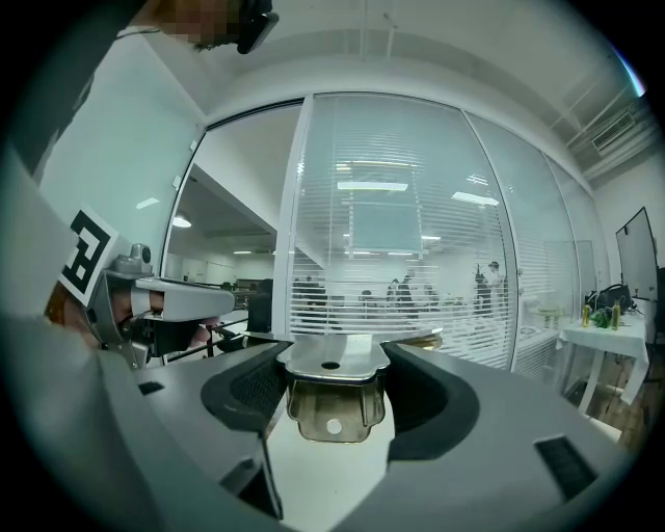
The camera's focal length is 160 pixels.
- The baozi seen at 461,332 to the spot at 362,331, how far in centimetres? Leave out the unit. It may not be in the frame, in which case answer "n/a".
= n/a
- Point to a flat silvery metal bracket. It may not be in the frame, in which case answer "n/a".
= 333,364
